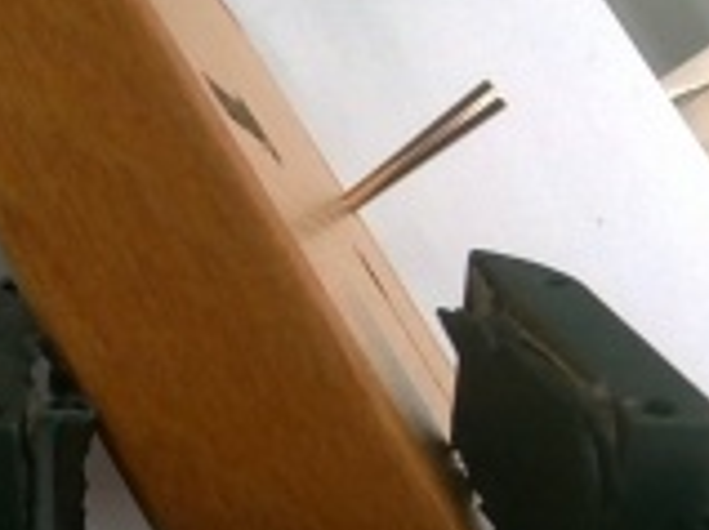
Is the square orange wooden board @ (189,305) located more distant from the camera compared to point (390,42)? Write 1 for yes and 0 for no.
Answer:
0
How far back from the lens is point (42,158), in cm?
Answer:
7.6 centimeters
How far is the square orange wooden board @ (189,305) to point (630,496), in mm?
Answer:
36 millimeters
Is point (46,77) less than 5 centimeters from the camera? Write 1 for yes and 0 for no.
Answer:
0
